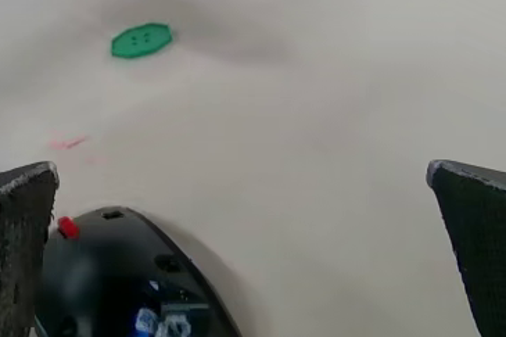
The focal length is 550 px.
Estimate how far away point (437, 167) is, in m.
0.100
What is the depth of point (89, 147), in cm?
31.3
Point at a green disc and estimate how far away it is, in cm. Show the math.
Position in the image: (139, 42)
Opposite edges: (111, 48), (170, 33)
Apparent size = √((170 − 111)² + (48 − 33)²) = 61 px
Real size ≈ 4.5 cm
Distance from the camera = focal length × real size / apparent size = 550 × 4.5 / 61 = 40.6 cm
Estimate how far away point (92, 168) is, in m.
0.296
